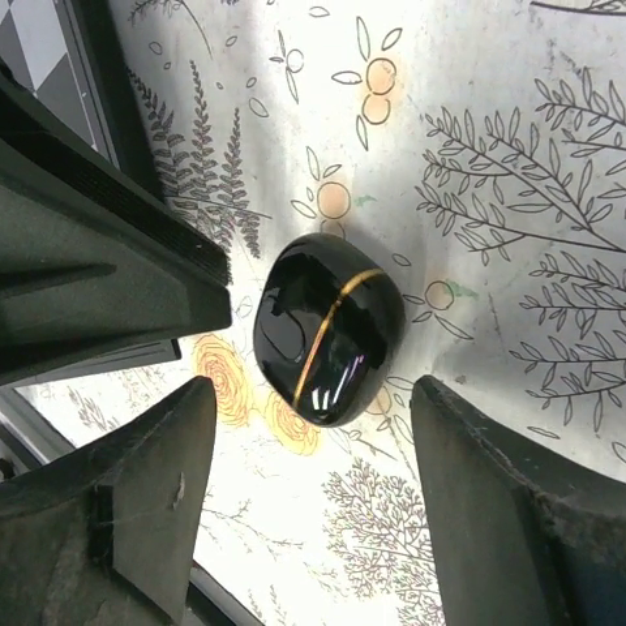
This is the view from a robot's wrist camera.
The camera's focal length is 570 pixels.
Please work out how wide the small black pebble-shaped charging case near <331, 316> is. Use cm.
Around 4.0cm.
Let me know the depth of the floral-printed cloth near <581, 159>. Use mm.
Around 117mm.
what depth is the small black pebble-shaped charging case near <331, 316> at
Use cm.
Around 14.5cm.
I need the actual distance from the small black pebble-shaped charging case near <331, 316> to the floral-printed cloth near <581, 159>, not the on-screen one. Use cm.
Around 6.7cm.
